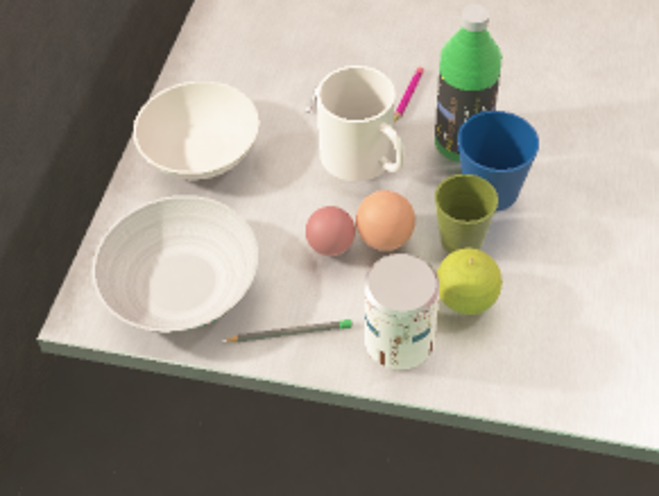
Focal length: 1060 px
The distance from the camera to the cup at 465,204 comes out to 119cm.
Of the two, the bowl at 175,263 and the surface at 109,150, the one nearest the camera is the bowl at 175,263.
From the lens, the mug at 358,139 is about 119cm away.
